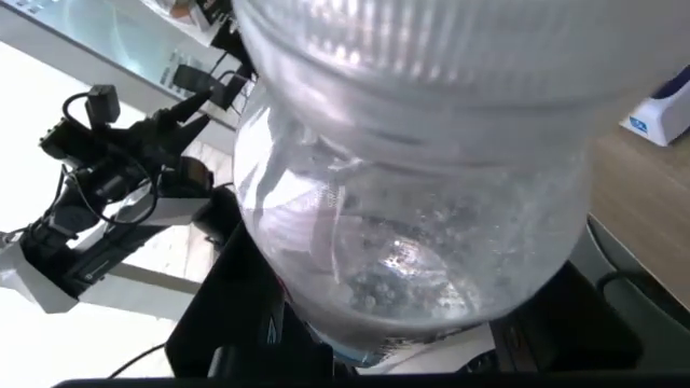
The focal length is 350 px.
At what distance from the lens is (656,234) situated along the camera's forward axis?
30.9 centimetres

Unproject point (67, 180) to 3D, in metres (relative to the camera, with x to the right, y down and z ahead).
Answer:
(-0.384, -0.017, 0.488)

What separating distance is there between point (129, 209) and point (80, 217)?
70mm

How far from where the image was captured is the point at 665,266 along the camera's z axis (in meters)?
0.295

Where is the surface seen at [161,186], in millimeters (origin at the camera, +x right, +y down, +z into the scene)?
(-262, -9, 506)

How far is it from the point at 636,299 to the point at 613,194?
2.356ft

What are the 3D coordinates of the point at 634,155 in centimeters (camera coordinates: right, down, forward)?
(29.1, -3.7, 35.0)

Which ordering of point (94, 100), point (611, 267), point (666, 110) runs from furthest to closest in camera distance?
point (611, 267) > point (94, 100) > point (666, 110)

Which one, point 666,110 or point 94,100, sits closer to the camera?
point 666,110

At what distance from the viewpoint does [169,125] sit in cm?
52.2

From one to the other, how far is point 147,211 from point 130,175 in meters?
0.057

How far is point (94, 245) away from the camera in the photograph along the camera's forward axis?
0.545 m

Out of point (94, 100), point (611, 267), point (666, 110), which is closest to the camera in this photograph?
point (666, 110)

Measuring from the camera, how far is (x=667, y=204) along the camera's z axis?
0.313 metres

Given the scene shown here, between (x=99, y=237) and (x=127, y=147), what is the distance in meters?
0.165

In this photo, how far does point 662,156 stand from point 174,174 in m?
0.581

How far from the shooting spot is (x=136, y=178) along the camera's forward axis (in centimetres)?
49.5

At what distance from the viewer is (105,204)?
0.500m

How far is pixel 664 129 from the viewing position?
1.008 ft

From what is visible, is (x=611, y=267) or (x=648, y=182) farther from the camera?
(x=611, y=267)

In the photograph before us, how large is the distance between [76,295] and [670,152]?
2.717 feet

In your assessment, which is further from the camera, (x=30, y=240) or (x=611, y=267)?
(x=611, y=267)

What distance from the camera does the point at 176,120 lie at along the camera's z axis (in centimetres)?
53.2
